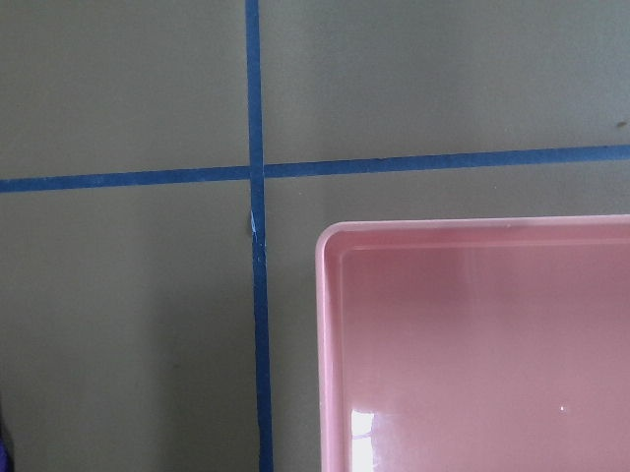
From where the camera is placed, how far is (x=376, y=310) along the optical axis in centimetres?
32.4

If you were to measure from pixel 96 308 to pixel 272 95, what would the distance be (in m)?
0.205

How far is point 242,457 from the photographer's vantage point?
0.328m

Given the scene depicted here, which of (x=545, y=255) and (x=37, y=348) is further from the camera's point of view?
(x=37, y=348)

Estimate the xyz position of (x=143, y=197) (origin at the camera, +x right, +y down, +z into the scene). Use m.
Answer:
(-0.130, -0.028, 0.341)

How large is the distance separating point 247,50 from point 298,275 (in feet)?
0.567

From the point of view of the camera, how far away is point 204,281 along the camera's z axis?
1.101ft

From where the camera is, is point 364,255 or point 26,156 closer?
point 364,255

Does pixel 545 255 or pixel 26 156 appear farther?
pixel 26 156

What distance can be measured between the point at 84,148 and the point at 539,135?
33.7cm

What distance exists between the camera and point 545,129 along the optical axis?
0.325 metres

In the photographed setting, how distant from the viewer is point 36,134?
1.144 ft

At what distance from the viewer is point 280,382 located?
32.9 centimetres

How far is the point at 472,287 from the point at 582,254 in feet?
0.261

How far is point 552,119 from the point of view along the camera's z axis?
0.325 meters

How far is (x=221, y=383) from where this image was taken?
331mm

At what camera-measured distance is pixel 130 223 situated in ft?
1.118

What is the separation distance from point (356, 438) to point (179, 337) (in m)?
0.146

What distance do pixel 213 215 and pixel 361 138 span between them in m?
0.124

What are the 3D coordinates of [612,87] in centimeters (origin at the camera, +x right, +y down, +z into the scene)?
(21.1, -10.5, 32.3)

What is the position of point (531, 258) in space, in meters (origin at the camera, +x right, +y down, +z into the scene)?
(0.151, 0.017, 0.319)
